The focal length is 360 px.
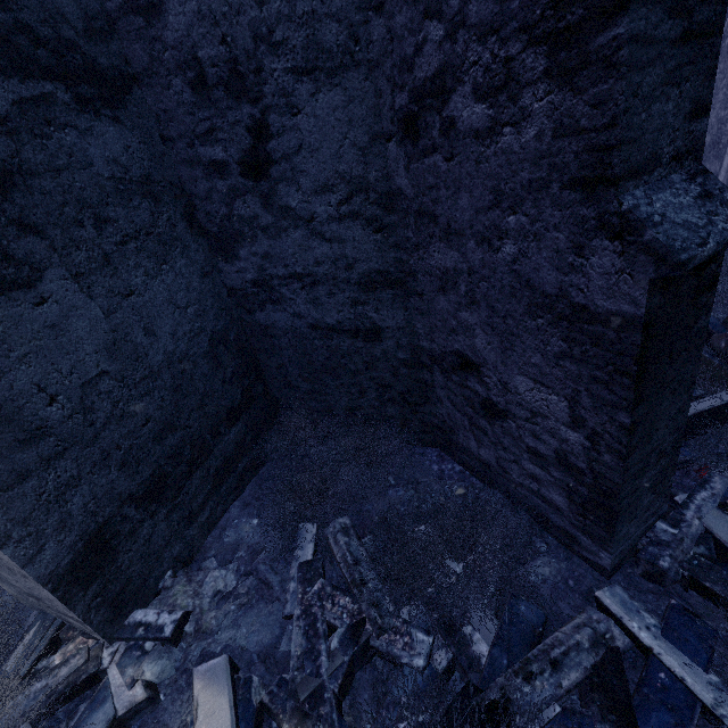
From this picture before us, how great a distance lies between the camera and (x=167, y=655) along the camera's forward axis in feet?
8.29

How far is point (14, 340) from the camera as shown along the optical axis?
213cm

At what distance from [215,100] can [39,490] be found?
2927 mm

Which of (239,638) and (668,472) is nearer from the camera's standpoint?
(668,472)

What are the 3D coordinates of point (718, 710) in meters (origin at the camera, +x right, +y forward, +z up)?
(1.67, 1.72, -1.63)

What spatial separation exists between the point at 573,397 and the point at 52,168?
348 centimetres

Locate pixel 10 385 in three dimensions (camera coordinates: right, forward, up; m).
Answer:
(-2.05, 2.12, -0.12)

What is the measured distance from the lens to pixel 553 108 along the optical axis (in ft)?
5.01

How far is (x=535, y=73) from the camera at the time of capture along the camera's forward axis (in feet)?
5.02

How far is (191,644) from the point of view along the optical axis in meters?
2.61

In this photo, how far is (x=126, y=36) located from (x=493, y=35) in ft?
9.05

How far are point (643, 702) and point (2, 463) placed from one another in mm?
3630

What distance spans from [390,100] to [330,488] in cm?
300

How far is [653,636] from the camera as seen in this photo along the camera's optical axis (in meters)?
2.00

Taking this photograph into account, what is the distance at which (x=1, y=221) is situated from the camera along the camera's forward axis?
2.09 m

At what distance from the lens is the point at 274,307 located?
359 cm

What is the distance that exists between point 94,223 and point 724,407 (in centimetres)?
507

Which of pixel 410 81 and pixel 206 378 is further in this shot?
pixel 206 378

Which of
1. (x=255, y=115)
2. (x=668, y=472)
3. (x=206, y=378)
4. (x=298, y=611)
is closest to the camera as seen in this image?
(x=668, y=472)

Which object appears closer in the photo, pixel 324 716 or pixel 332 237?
pixel 324 716

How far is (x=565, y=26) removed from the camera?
1368 millimetres

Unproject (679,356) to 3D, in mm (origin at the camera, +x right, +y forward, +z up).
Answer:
(1589, 1832, 37)

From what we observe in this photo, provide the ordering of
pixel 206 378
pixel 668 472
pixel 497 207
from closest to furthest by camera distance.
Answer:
pixel 497 207
pixel 668 472
pixel 206 378
